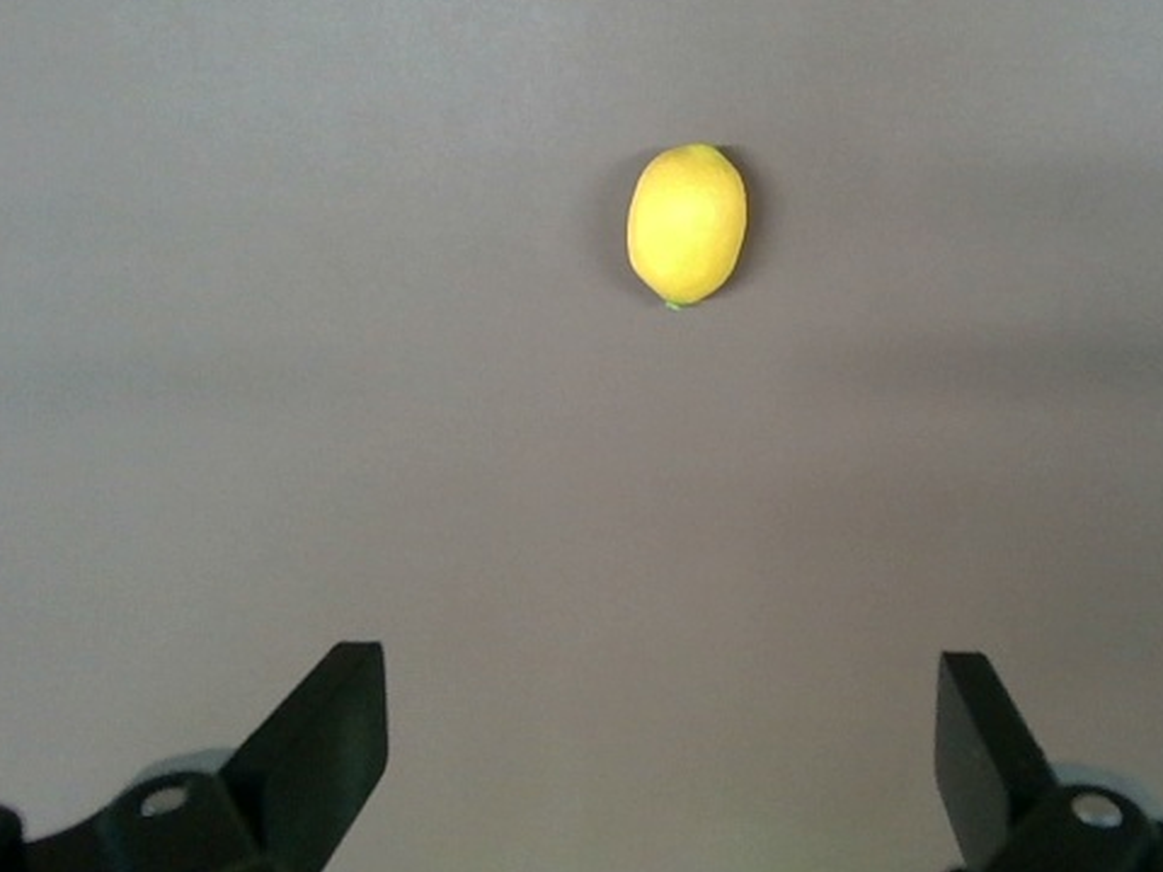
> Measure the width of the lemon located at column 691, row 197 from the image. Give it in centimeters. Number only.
6.1
